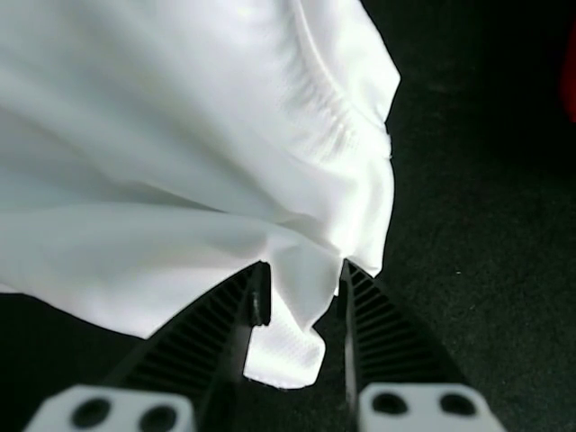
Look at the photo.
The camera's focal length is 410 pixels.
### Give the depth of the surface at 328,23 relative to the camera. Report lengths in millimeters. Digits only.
133

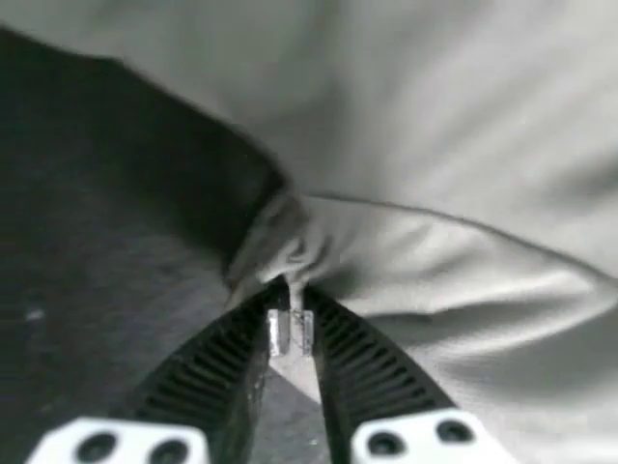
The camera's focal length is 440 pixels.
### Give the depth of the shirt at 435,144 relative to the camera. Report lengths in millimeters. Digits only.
128

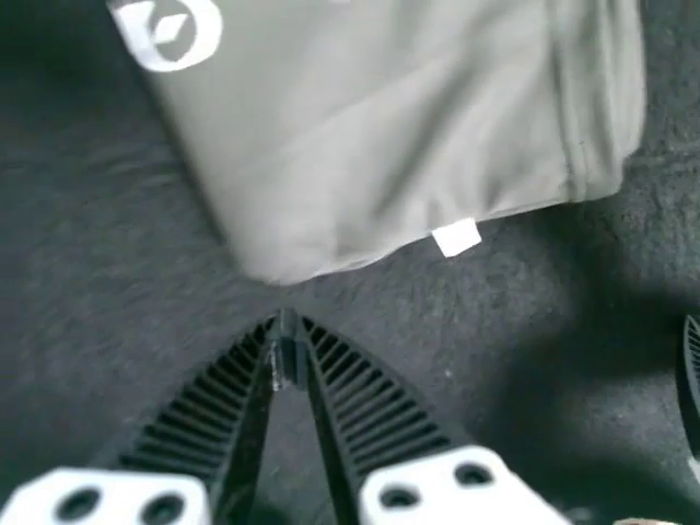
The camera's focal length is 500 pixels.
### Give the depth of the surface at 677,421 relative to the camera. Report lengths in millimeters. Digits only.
232

